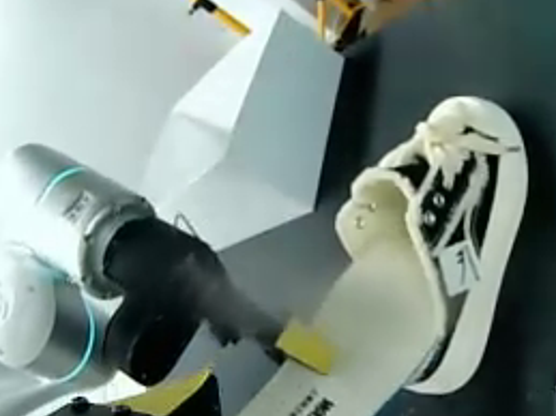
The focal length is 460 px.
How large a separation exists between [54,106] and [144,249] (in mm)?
1564

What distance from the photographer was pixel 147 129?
1821 mm

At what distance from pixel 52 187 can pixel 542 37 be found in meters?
0.496

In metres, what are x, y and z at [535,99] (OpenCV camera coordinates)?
(0.235, -0.105, 0.364)

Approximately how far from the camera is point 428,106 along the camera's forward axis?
489 mm

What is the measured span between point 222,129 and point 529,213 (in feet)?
2.257

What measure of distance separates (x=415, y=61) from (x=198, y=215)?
36.7 centimetres

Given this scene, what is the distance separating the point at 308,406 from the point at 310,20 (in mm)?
2357

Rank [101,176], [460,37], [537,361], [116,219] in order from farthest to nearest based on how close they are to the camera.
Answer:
[460,37] → [101,176] → [116,219] → [537,361]

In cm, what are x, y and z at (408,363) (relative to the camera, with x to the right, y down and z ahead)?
(8.3, 10.3, 27.6)

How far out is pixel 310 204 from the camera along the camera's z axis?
582 millimetres

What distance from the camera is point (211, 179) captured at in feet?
1.819

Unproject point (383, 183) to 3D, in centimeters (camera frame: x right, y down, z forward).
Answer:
(7.2, -1.7, 30.8)

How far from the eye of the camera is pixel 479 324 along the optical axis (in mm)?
298

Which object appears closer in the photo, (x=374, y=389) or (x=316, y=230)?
(x=374, y=389)

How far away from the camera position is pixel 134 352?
28.9cm

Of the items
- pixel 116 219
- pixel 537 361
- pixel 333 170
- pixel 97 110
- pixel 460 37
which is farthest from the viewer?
pixel 97 110

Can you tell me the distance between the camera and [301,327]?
28.4 centimetres

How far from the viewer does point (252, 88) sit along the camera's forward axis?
1.868ft

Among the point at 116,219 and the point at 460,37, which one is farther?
the point at 460,37

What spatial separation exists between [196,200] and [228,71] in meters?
0.287

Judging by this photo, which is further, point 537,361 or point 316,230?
point 316,230

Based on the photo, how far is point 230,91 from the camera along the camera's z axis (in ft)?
2.673
